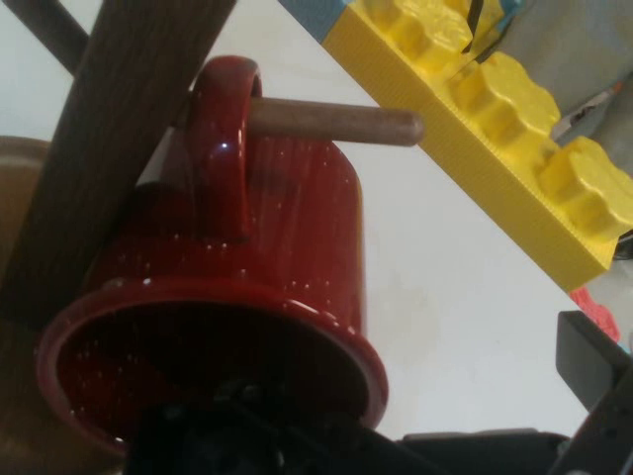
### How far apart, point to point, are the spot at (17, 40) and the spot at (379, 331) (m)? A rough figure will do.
0.24 meters

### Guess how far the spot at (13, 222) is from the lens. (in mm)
238 millimeters

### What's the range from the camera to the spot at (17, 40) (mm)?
301 millimeters

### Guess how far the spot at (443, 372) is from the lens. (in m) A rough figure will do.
0.34 meters

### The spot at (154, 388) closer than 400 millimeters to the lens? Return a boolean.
true

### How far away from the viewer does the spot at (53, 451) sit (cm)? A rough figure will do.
20 centimeters

